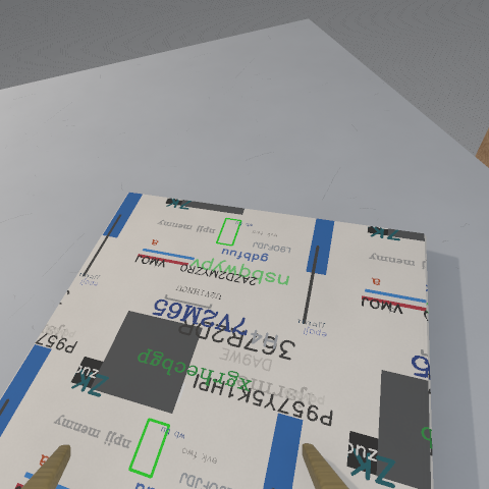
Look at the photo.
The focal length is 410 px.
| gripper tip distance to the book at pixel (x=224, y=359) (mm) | 40 |
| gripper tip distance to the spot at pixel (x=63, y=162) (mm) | 223 |
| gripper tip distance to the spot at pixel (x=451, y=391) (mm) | 108 |
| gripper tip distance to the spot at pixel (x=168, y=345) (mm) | 46 |
